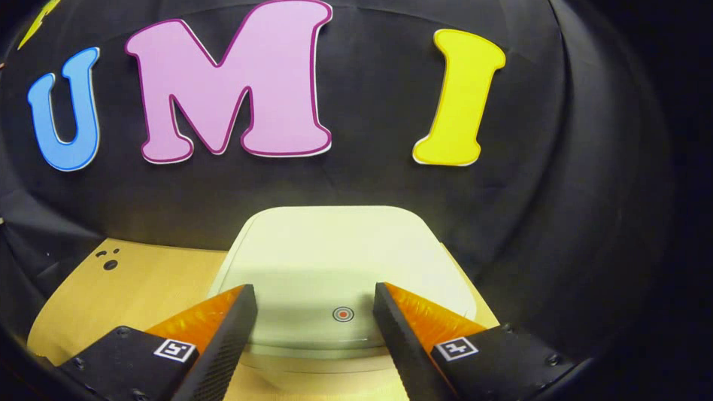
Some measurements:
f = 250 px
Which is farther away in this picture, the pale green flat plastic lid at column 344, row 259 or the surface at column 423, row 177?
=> The surface at column 423, row 177.
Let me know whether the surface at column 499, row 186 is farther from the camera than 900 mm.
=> No.
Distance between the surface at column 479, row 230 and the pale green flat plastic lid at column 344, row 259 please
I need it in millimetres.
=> ~537 mm.
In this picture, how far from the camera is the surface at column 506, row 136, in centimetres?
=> ~43.9 cm.
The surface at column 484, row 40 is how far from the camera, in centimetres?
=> ~29.6 cm.
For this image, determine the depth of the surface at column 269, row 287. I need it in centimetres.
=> ~16.2 cm.
